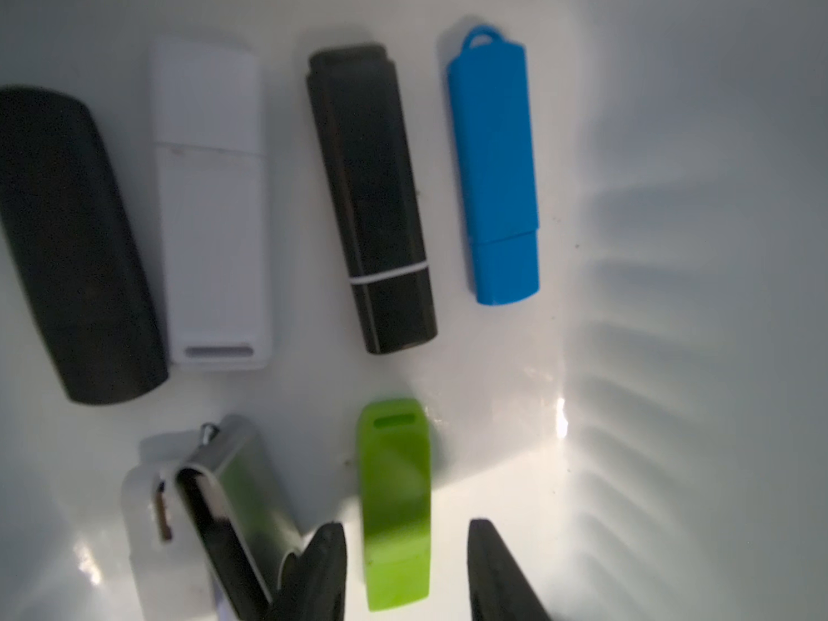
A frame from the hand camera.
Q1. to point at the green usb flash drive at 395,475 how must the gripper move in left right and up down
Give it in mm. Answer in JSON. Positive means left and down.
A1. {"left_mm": 4, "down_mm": -9}

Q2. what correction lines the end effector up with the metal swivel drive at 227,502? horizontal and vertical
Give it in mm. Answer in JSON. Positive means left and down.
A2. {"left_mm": 39, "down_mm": -15}

